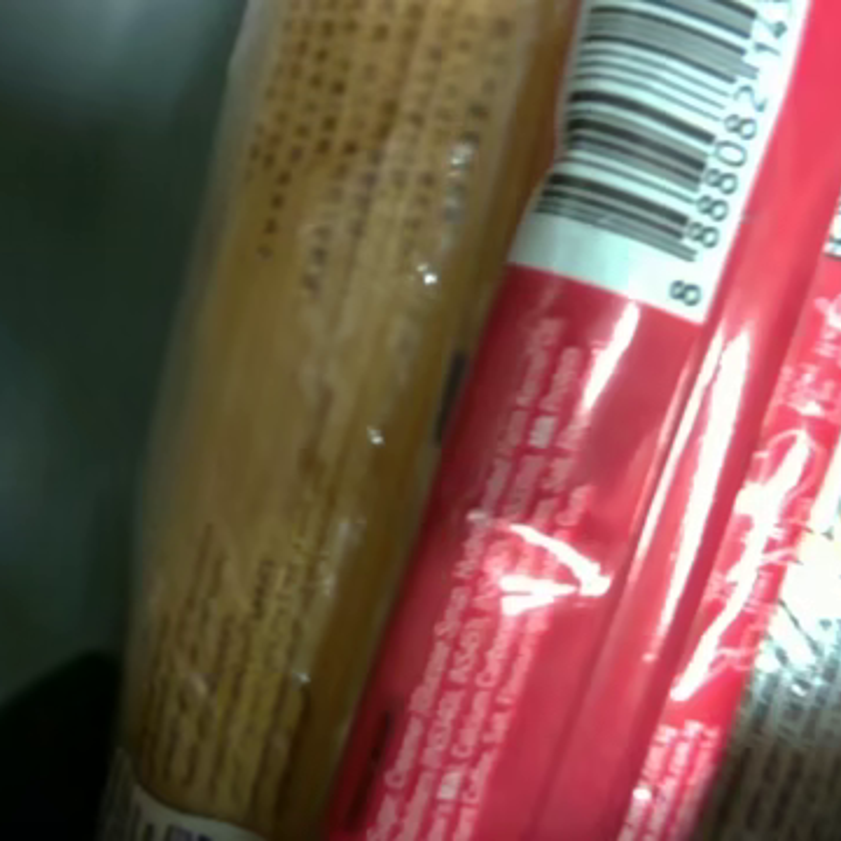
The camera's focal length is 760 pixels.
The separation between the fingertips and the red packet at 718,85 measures 7.4 cm.
